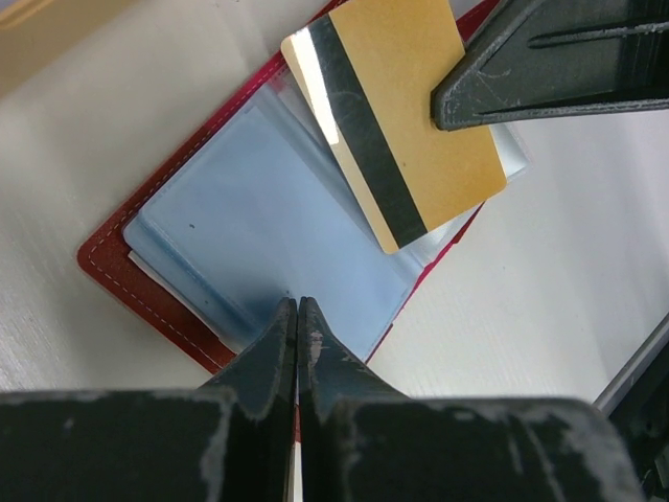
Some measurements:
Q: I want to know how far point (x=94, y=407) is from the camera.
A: 0.032 m.
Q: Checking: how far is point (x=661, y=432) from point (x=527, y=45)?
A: 0.254 m.
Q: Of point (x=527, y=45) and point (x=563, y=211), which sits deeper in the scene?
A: Point (x=563, y=211).
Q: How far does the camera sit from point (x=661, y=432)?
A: 0.278 m.
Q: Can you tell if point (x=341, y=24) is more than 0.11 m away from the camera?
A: Yes.
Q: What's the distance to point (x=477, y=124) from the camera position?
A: 0.156 m.
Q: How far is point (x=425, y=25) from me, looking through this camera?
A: 0.148 m.
